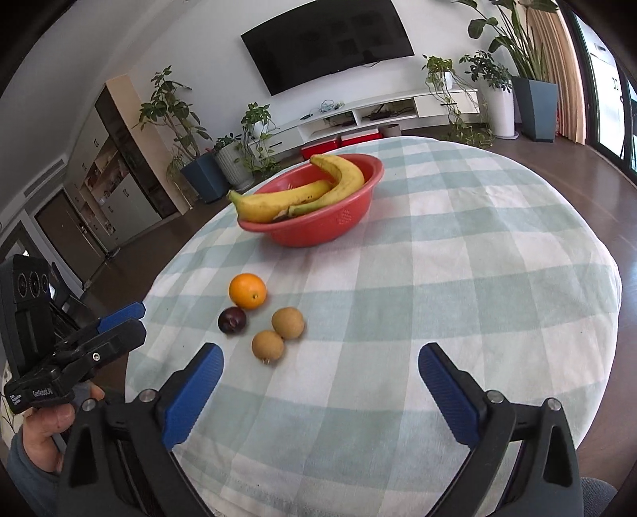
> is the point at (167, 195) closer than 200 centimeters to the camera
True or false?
false
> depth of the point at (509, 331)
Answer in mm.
130 millimeters
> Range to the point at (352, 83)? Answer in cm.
163.1 centimeters
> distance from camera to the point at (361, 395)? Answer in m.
0.145 meters
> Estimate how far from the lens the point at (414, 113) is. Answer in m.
1.505 meters
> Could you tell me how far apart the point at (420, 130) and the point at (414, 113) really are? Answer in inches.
11.8 inches
